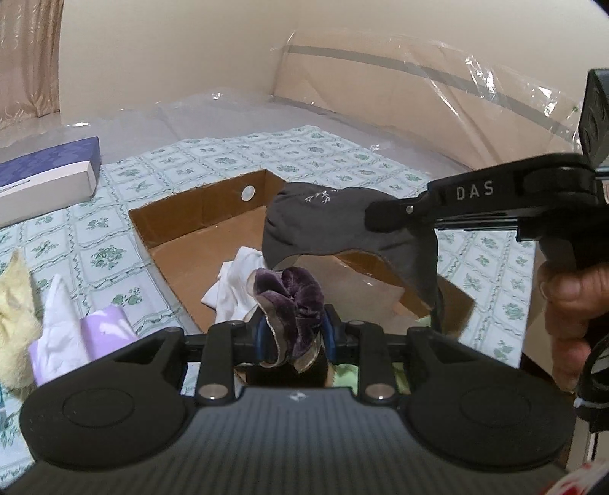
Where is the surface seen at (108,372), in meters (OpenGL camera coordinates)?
(-0.050, -0.034, -0.056)

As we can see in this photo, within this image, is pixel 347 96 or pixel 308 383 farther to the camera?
pixel 347 96

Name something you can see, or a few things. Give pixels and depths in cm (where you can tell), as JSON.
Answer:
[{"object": "open cardboard box", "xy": [198, 213], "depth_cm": 36.5}, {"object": "grey sock", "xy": [327, 229], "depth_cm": 19.6}, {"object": "purple velvet scrunchie", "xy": [293, 301]}, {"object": "lilac cloth", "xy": [103, 335], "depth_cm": 16.2}, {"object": "white cloth", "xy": [236, 286], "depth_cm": 24.8}]

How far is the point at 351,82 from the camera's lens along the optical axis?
1.204 metres

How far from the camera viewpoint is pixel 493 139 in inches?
32.92

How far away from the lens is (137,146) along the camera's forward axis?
0.630 metres

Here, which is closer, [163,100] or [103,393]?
[103,393]

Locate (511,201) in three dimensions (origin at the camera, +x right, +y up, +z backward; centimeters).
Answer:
(8.7, 1.6, -9.0)

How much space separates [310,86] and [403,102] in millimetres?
556

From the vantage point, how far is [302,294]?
141 mm

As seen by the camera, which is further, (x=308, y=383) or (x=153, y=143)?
(x=153, y=143)

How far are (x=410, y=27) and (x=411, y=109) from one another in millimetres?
416

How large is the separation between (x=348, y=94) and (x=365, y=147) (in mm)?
548

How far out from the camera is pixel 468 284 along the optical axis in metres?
0.382

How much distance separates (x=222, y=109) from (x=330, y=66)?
2.057 ft

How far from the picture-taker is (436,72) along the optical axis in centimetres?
91.0

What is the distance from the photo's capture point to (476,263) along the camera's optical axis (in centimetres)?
43.4

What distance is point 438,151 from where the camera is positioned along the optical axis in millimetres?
1017
